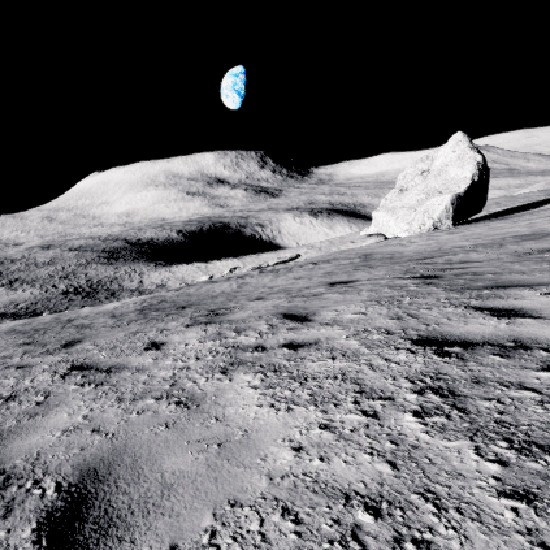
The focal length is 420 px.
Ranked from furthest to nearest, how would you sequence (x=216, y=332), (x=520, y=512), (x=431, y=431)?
(x=216, y=332)
(x=431, y=431)
(x=520, y=512)

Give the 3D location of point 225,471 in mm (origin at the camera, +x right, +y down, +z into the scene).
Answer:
(-272, 1076, 2145)

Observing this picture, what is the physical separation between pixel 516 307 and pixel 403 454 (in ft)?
9.63

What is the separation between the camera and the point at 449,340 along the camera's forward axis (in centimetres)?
373

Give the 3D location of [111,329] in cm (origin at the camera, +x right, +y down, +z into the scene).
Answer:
(-336, 113, 809)

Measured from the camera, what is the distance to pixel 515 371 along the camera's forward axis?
2954 mm

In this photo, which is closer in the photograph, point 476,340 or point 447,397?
point 447,397

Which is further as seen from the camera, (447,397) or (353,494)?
(447,397)

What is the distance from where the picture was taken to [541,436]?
2162 millimetres

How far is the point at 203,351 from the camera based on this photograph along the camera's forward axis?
4.79m

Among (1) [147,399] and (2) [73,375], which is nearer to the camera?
(1) [147,399]

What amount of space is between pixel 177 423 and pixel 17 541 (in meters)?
1.26

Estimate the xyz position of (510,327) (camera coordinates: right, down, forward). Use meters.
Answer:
(2.03, 0.49, 3.87)

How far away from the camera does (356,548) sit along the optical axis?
1525mm

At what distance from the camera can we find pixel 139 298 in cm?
1662

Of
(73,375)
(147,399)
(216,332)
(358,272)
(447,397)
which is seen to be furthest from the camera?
(358,272)

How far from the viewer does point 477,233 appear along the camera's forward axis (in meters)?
16.2

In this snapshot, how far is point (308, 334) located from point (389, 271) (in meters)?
5.81

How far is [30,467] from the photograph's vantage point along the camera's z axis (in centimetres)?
243

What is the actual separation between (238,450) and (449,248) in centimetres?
1233

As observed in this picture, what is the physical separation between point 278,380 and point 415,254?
11783mm

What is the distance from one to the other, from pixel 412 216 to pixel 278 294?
60.8ft

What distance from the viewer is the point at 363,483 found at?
1.91 meters
